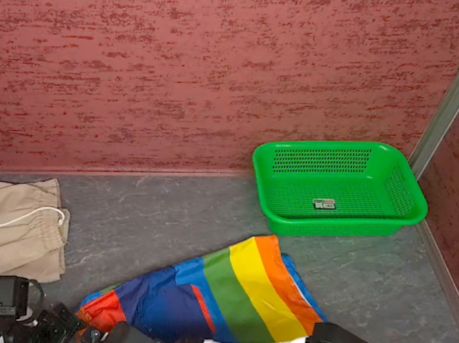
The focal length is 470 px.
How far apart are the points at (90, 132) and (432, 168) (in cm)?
87.9
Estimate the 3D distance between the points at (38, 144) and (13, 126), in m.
0.077
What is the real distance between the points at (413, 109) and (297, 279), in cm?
51.0
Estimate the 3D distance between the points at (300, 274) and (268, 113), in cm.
39.1
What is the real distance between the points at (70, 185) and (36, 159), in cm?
11.9
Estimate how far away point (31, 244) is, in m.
1.036
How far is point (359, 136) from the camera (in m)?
1.181
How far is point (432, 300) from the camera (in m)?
1.013
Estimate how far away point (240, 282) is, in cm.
101.1
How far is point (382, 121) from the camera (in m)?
1.139
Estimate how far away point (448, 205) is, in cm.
111.1
